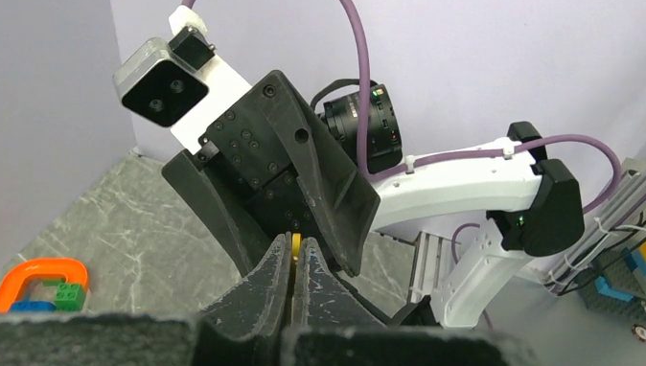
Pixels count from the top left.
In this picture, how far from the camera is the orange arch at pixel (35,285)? Approximately 26.8 inches.
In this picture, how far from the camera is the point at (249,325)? Approximately 2.9 inches.
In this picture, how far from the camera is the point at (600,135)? Approximately 27.6 inches.
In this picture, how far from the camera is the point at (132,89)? Approximately 9.4 inches.
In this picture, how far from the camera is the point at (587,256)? Approximately 31.9 inches.
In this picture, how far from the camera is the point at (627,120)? Approximately 26.6 inches.
